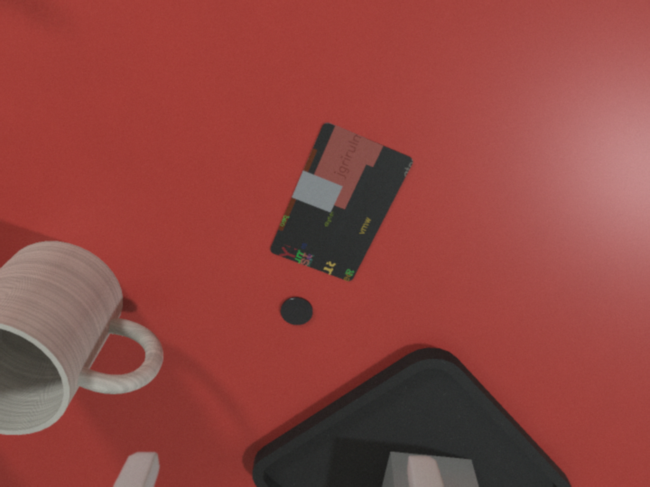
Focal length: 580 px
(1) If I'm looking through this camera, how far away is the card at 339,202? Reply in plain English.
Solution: Seen from the camera, the card at 339,202 lies at a depth of 12.9 inches.
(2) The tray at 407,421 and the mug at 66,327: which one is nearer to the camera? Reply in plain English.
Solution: Comparing the tray at 407,421 and the mug at 66,327, the smaller distance from the camera belongs to the mug.
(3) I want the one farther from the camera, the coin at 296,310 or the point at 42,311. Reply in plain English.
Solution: Comparing the point at 42,311 and the coin at 296,310, the more distant object is the coin at 296,310.
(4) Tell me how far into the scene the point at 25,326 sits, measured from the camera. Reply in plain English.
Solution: The distance from the camera to the point at 25,326 is 10.9 inches.
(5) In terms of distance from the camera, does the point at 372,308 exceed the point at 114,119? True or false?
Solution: true
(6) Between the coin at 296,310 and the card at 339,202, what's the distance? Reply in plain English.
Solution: Measured point to point, the coin at 296,310 and the card at 339,202 are 3.1 inches apart.
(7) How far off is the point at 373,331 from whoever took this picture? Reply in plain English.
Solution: Seen from the camera, the point at 373,331 lies at a depth of 14.6 inches.
